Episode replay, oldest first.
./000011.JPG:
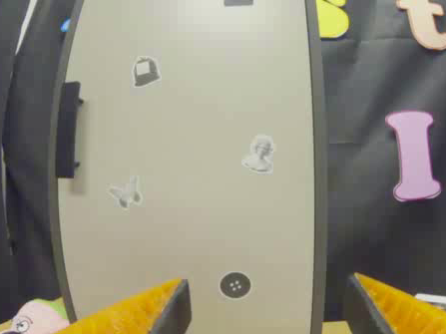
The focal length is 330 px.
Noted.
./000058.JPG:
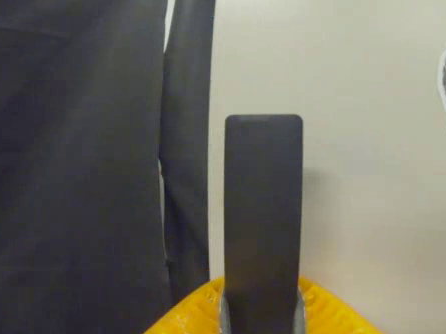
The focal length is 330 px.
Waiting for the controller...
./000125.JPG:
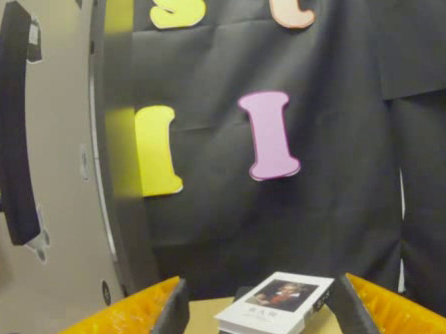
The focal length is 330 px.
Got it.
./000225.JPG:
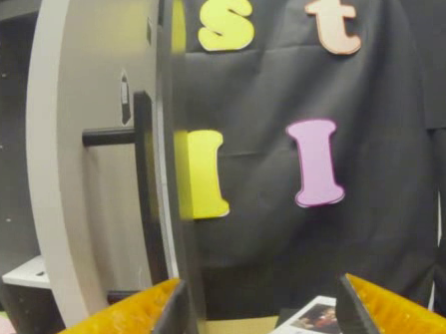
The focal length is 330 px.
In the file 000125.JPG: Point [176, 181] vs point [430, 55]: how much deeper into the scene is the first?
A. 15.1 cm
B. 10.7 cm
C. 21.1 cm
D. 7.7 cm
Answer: B. 10.7 cm
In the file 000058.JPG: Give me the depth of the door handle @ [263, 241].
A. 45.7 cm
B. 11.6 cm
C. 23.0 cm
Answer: B. 11.6 cm
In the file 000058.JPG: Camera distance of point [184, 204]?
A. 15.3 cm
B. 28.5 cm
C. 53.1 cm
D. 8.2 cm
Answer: C. 53.1 cm
